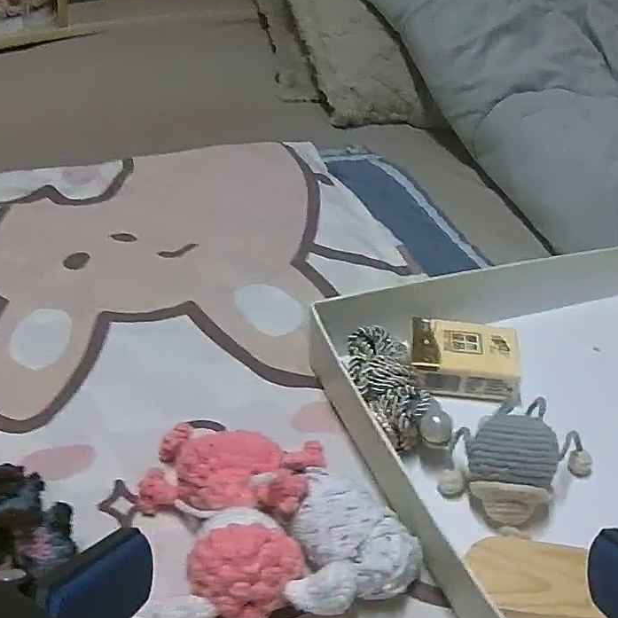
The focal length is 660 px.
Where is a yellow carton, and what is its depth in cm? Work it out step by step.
Position in the image: (472, 355)
Endpoints: (410, 352), (520, 366)
Span in the image = √((520 − 410)² + (366 − 352)²) = 111 px
True span ≈ 7.3 cm
Depth = focal length × true span ÷ span in the image = 660 × 7.3 ÷ 111 = 43.4 cm
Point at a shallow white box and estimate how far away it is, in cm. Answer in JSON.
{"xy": [479, 277], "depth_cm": 46.9}
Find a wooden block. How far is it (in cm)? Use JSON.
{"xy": [541, 590], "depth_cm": 30.7}
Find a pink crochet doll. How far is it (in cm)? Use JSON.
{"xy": [239, 532], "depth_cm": 29.1}
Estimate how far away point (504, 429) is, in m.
0.352
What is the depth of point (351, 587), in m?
0.288
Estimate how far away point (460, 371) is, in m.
0.420
